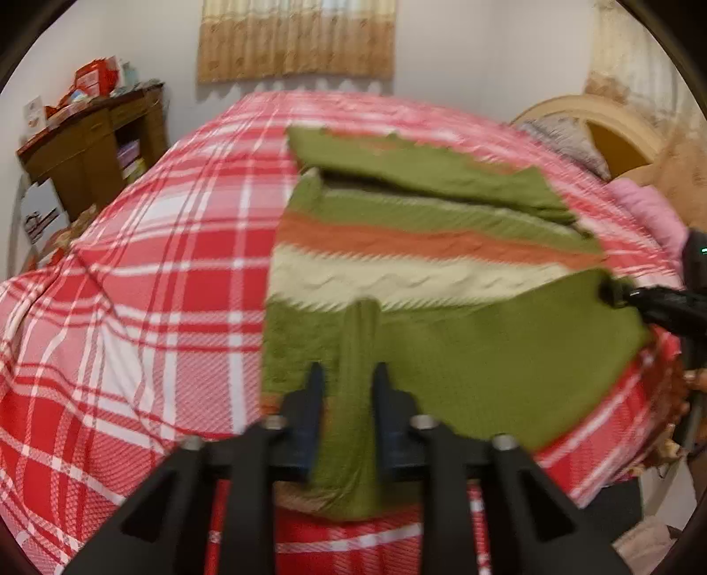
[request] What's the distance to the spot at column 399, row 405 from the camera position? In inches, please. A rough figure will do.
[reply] approx. 4 inches
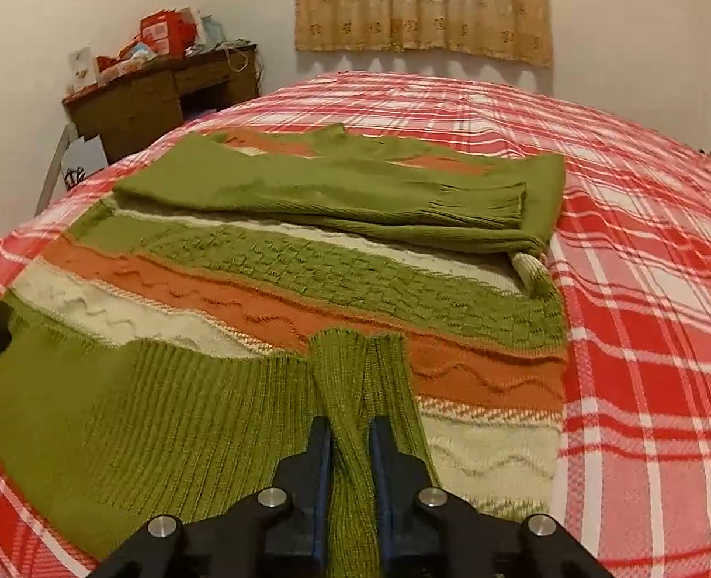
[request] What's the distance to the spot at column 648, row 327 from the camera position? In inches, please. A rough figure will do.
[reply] approx. 6 inches
